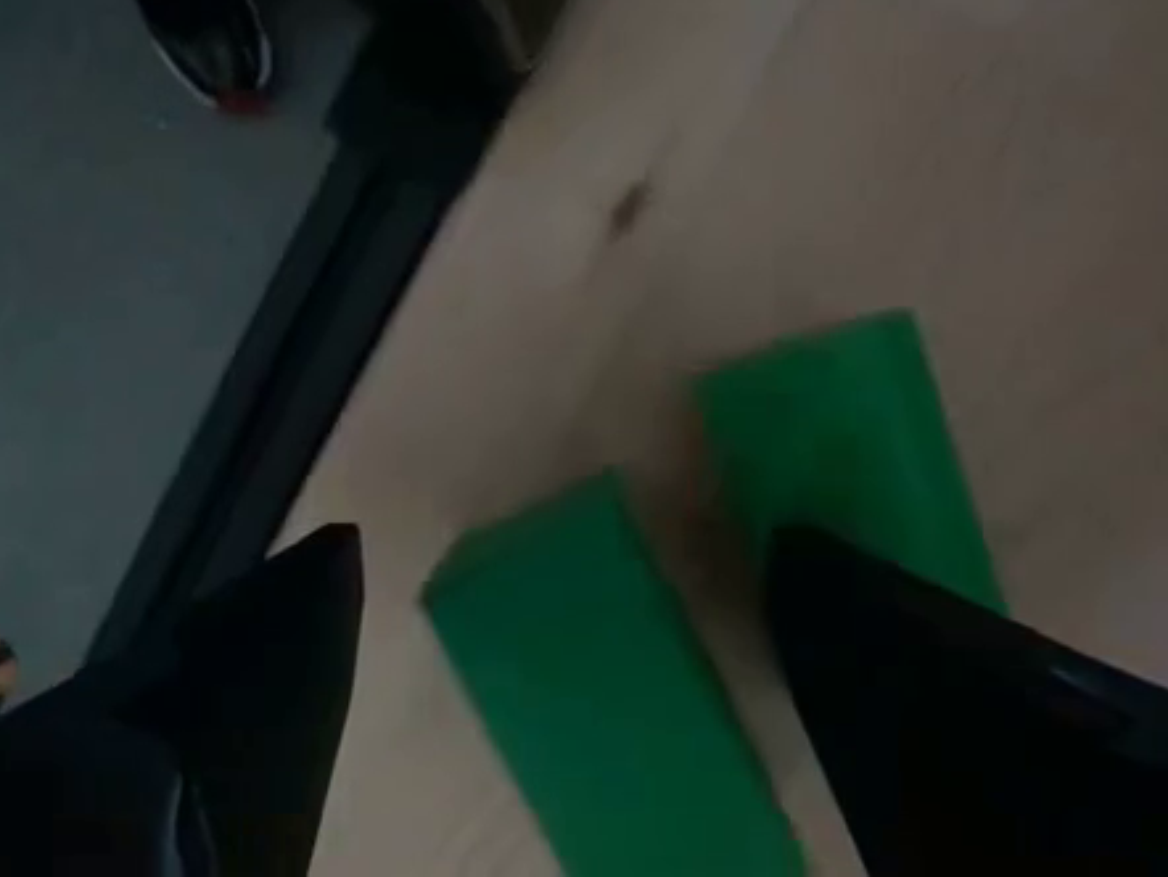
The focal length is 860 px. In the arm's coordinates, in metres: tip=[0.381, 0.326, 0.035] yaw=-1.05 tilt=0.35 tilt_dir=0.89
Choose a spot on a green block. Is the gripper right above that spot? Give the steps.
Green block: at (556, 611)
Going straight down, the gripper lands at: (564, 550)
Offset right in the image ≈ -0.001 m
Offset up in the image ≈ -0.008 m
Image right, in the arm's axes = (cos(yaw), sin(yaw)) = (cos(-1.05), sin(-1.05)) = (0.498, -0.867)
Image up, in the arm's axes = (-sin(yaw), cos(yaw)) = (0.867, 0.498)
Move = offset right × image right + offset up × image up = -0.001 × (0.498, -0.867) + (-0.008) × (0.867, 0.498) = (-0.007, -0.003) m
Target = tip + move = (0.381, 0.326) + (-0.007, -0.003) = (0.374, 0.323) m
Length of the move = √((-0.007)² + (-0.003)²) = 0.008 m
Lined up (within 0.02 m)? 0.008 < 0.02, so yes
